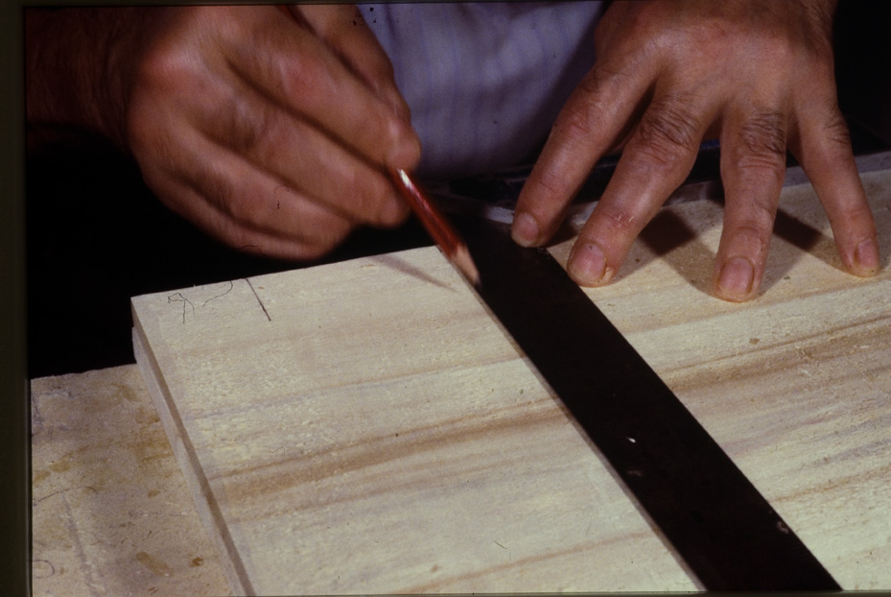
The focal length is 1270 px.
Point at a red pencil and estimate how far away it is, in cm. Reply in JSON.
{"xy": [436, 225], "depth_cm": 47.9}
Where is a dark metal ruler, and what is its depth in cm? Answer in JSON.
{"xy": [639, 425], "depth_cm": 42.0}
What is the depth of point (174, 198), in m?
0.481
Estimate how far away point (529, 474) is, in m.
0.399
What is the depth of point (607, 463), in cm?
40.5
